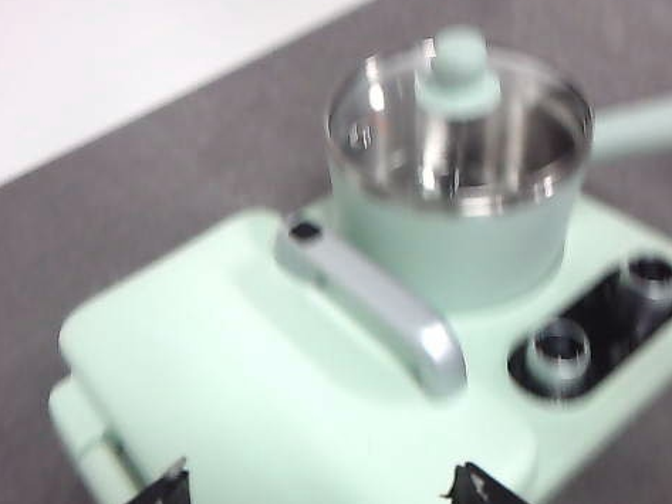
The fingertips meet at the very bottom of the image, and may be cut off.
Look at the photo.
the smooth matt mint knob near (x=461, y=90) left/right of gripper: right
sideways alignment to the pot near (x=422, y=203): 5.3 cm to the right
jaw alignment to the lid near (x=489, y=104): 9.3 cm to the right, then 6.3 cm up
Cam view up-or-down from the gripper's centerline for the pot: up
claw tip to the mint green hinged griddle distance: 22.2 cm
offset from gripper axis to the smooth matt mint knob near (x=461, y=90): 7.7 cm to the right, then 7.1 cm up
